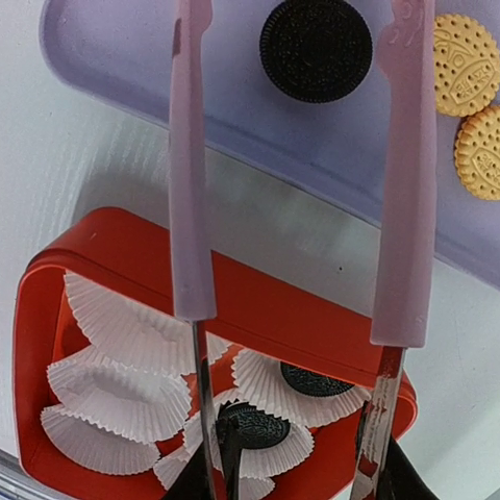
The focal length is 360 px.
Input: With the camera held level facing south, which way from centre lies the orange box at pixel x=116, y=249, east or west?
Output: east
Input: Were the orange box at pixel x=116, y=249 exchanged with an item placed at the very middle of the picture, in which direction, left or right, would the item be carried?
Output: left
